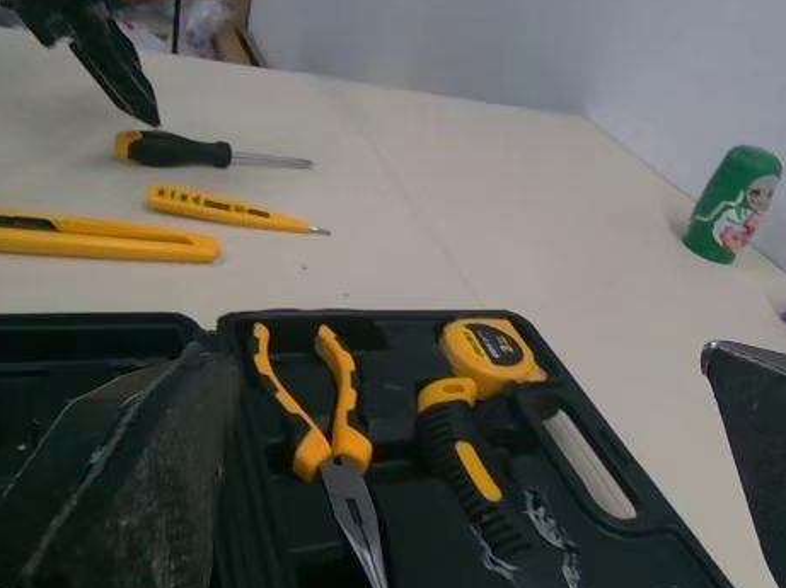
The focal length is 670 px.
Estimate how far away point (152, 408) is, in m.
0.072
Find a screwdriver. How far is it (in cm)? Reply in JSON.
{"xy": [152, 149], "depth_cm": 50.9}
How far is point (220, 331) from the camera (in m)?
0.333
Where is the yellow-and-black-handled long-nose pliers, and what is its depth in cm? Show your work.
Location: (341, 461)
Endpoints: (301, 478), (373, 451)
Span in the image = √((373 - 301)² + (478 - 451)²) = 77 px
Real span ≈ 3.3 cm
Distance = focal length × real span / span in the image = 670 × 3.3 / 77 = 28.7 cm
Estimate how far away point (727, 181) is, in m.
0.649
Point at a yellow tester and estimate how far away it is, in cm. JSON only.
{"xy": [486, 350], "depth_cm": 37.6}
